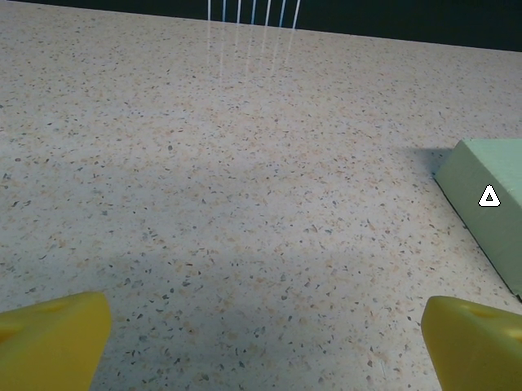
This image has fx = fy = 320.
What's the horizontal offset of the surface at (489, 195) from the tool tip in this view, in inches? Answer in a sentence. The sideways correction needed to align the end effector with the surface at (489, 195) is 6 inches to the right.
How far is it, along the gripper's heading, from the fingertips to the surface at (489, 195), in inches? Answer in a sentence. Counting only the direction the gripper points, the surface at (489, 195) is ahead of the jaw tips by 5 inches.
